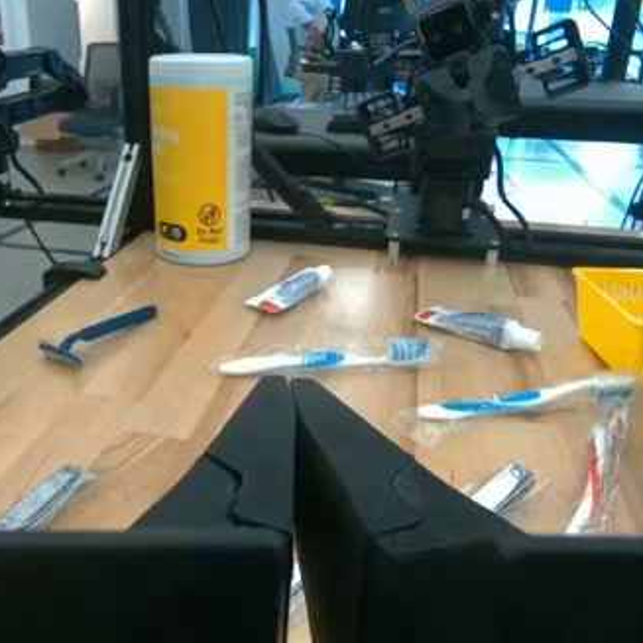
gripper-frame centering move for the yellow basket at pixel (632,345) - 26.7cm to the right / 13.5cm down.
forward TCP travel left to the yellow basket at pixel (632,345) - 31.0cm.
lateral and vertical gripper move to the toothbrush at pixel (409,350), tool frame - 12.0cm to the right / 15.5cm down.
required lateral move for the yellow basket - Right.
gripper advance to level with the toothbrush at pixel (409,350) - 34.2cm.
